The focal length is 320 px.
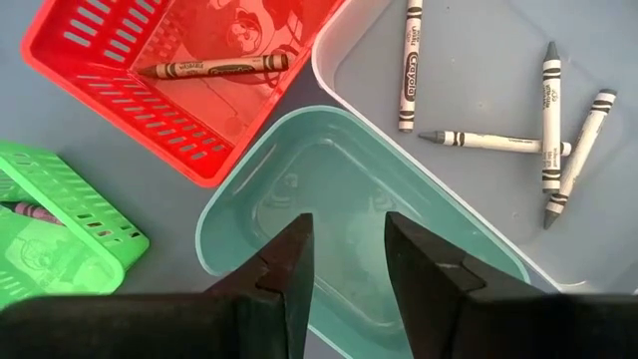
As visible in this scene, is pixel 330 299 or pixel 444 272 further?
pixel 330 299

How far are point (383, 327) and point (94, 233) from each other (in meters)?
0.180

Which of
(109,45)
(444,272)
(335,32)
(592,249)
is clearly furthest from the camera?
(592,249)

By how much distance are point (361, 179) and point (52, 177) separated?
0.178m

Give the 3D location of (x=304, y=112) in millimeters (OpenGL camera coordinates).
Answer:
(-6, 30, -147)

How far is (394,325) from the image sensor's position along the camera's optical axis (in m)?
0.214

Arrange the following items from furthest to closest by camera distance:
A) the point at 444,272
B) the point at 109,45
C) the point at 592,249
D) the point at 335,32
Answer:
the point at 592,249 → the point at 109,45 → the point at 335,32 → the point at 444,272

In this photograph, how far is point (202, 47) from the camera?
0.658 feet

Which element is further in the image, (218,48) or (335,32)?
(218,48)

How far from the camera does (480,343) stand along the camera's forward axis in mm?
54

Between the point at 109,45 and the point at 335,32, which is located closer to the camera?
the point at 335,32

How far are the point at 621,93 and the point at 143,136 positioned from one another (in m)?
0.268

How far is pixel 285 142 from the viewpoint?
0.182m

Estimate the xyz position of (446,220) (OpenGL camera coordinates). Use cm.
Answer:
(7.5, -2.5, -19.0)

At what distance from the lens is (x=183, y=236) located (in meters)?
0.216

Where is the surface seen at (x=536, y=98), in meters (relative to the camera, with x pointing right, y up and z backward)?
(0.134, 0.049, -0.197)

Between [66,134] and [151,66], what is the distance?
7.5 centimetres

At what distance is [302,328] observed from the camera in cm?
8.1

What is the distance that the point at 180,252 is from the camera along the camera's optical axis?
0.217m

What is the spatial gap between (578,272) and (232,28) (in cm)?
26.9

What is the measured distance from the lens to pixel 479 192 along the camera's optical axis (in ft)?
0.671

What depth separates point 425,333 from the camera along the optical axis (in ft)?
0.250

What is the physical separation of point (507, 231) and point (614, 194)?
0.068 m
